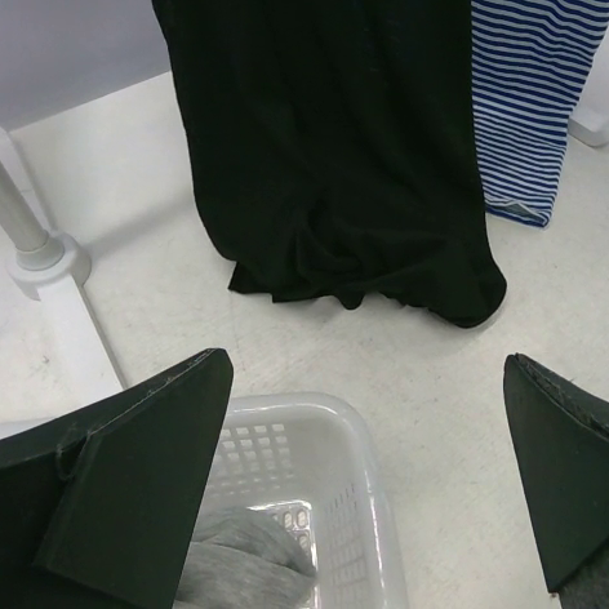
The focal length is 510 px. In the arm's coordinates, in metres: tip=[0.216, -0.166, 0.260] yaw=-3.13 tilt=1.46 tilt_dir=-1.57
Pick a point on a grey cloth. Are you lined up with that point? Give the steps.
Grey cloth: at (245, 563)
Going straight down, the gripper lands at: (355, 484)
Error right in the image ≈ -0.065 m
Error up in the image ≈ -0.032 m
Image right, in the arm's axes = (cos(yaw), sin(yaw)) = (cos(-3.13), sin(-3.13)) = (-1.000, -0.012)
Image up, in the arm's axes = (-sin(yaw), cos(yaw)) = (0.012, -1.000)
Move = error right * image right + error up * image up = -0.065 * (-1.000, -0.012) + (-0.032) * (0.012, -1.000) = (0.065, 0.033) m
Target = tip + move = (0.216, -0.166) + (0.065, 0.033) = (0.281, -0.133) m
Length of the move = sqrt(0.065^2 + 0.033^2) = 0.073 m
Lined up (within 0.02 m)? 0.073 >= 0.02, so no
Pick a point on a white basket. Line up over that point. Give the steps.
White basket: at (294, 457)
Going straight down, the gripper lands at: (355, 484)
Error right in the image ≈ -0.039 m
Error up in the image ≈ 0.024 m
Image right, in the arm's axes = (cos(yaw), sin(yaw)) = (cos(-3.13), sin(-3.13)) = (-1.000, -0.012)
Image up, in the arm's axes = (-sin(yaw), cos(yaw)) = (0.012, -1.000)
Move = error right * image right + error up * image up = -0.039 * (-1.000, -0.012) + 0.024 * (0.012, -1.000) = (0.039, -0.024) m
Target = tip + move = (0.216, -0.166) + (0.039, -0.024) = (0.255, -0.190) m
Length of the move = sqrt(0.039^2 + (-0.024)^2) = 0.046 m
Lined up to begin with (within 0.02 m)? 0.046 >= 0.02, so no
